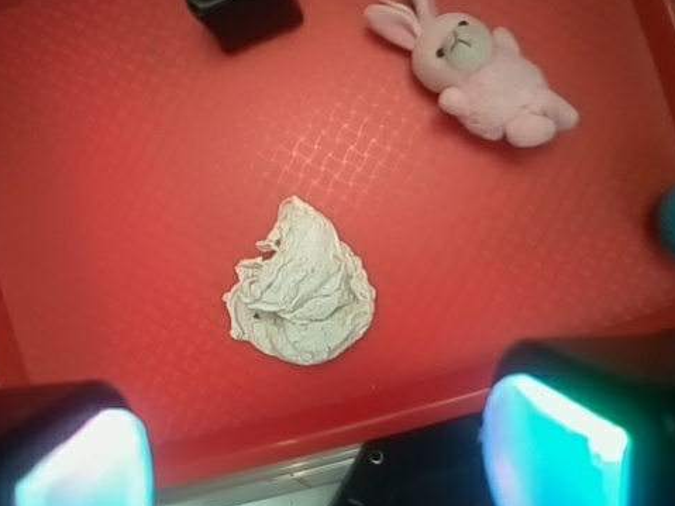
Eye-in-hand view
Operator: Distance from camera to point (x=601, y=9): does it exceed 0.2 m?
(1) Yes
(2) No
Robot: (1)
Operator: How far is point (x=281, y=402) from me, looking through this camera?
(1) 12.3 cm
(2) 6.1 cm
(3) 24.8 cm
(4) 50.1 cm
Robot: (3)
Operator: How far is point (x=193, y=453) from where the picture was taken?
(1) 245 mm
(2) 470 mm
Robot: (1)
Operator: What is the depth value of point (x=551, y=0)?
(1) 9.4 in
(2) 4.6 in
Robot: (1)
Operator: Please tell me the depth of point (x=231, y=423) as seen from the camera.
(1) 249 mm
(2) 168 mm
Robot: (1)
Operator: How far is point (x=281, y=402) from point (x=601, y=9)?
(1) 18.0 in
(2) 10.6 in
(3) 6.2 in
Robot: (2)
